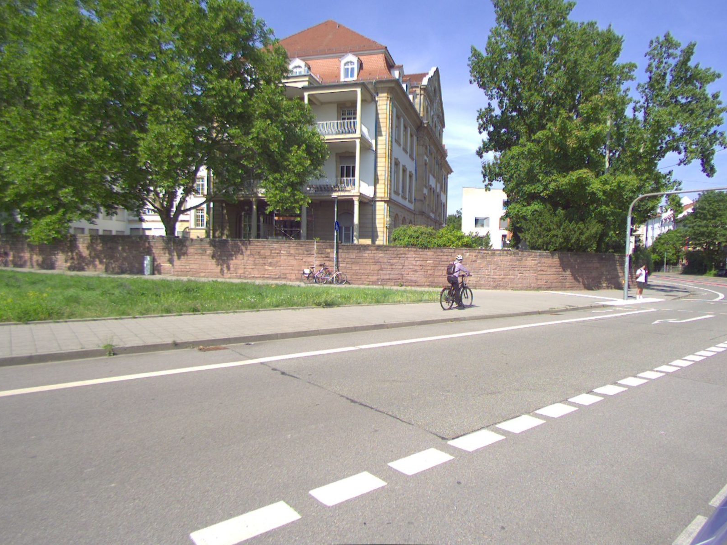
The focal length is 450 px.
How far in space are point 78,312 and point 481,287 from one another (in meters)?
19.9

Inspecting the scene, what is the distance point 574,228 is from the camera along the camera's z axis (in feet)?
83.1

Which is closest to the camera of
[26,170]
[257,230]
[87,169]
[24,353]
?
[24,353]

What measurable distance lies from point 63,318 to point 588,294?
2321 cm

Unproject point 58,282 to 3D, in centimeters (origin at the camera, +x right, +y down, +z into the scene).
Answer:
(-1212, 38, 1859)

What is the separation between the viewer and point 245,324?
1015cm

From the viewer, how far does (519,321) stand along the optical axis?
12.6 metres

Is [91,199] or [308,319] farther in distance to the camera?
[91,199]

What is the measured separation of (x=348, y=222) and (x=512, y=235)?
2809 cm

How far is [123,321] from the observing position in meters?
9.98

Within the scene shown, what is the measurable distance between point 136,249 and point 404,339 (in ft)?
80.4

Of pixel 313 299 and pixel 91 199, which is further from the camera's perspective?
pixel 91 199

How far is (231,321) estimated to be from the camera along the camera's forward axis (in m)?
10.5

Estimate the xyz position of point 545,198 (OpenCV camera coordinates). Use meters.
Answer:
(11.56, -4.55, 28.06)

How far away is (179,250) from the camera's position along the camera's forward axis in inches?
1085

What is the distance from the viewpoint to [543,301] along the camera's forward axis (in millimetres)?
18110

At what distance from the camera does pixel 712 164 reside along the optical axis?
2422 cm

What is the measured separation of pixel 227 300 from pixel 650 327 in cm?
1197

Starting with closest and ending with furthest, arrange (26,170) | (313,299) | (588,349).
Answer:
(588,349) < (313,299) < (26,170)

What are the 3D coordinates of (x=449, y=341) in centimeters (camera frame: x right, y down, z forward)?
(177, 135, 914)

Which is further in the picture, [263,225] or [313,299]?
[263,225]

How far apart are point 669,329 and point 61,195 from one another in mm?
33247

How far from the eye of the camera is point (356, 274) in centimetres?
2492
